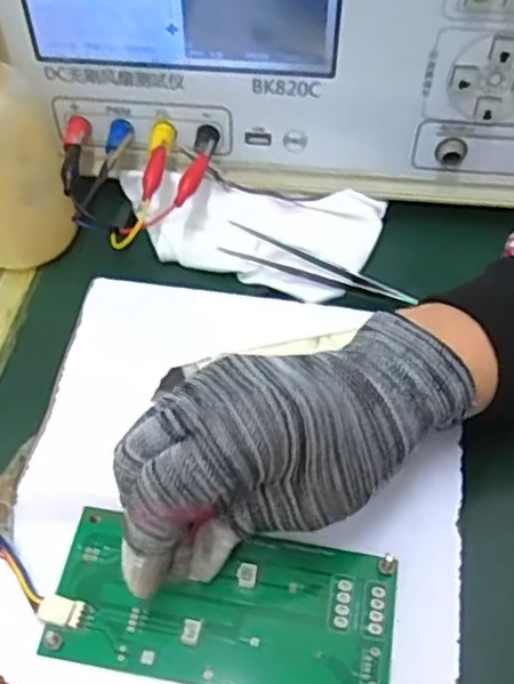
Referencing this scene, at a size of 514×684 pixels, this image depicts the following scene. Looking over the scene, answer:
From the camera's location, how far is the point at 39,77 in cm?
41.6

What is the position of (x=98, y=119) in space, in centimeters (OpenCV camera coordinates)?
(-9.0, -12.5, 43.2)

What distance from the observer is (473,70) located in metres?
0.384

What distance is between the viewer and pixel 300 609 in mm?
281

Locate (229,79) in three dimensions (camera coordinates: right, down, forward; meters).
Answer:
(-0.015, -0.135, 0.404)

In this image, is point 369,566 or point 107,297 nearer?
point 369,566

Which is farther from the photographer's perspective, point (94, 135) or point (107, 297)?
point (94, 135)

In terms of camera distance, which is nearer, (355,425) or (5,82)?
(355,425)

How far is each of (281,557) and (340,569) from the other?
0.081 feet

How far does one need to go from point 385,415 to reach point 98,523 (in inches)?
5.14

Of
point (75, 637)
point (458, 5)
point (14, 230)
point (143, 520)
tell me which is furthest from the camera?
point (14, 230)

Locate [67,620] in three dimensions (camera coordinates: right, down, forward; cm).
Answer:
(-7.4, 10.9, 27.1)

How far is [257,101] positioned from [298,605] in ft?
0.875

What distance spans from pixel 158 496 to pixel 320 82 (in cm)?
25.2

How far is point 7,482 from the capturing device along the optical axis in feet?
1.042

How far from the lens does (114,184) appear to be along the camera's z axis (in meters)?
0.445

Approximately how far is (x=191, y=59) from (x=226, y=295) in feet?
0.399

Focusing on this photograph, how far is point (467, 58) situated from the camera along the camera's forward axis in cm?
38.0

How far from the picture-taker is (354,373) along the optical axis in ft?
0.899

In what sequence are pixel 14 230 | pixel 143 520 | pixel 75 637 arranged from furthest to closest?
pixel 14 230 > pixel 75 637 > pixel 143 520

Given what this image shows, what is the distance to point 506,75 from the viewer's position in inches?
15.09

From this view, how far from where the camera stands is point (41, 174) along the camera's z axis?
1.285 feet

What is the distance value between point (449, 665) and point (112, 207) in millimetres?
317
